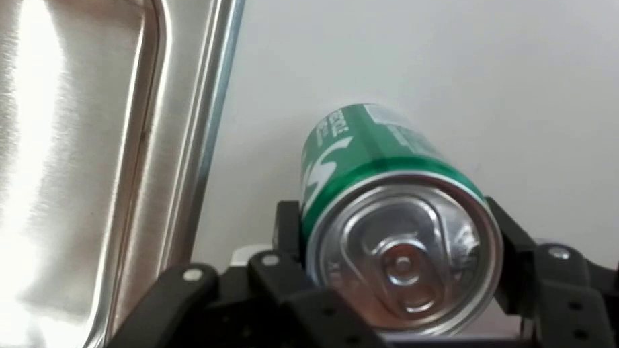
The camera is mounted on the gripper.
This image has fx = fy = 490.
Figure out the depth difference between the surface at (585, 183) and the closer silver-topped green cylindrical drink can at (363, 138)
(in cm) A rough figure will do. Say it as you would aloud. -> Nine centimetres.
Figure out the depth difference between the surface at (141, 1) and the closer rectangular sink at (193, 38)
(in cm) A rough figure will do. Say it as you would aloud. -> Nine centimetres.
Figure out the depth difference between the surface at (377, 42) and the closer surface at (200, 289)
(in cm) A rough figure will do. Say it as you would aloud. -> Twelve centimetres.
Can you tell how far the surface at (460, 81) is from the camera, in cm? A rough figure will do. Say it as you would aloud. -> Twenty-four centimetres.
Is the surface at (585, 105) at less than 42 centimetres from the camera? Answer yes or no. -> Yes.
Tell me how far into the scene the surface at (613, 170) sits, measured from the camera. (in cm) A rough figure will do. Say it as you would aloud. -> Twenty-five centimetres.
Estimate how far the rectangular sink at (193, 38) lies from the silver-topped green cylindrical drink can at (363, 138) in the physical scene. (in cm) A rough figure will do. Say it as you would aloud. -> Eleven centimetres.
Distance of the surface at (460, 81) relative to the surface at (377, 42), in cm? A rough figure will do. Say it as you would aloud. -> Four centimetres.
